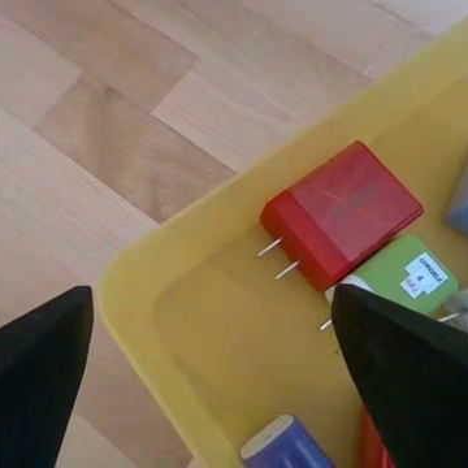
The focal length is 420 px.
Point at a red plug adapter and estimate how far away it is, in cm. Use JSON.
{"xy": [332, 220], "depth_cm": 18.3}
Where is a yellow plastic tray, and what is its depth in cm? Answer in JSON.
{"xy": [234, 359], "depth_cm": 19.6}
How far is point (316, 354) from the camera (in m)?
0.196
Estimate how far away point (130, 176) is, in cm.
22.4
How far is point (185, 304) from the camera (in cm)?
20.4
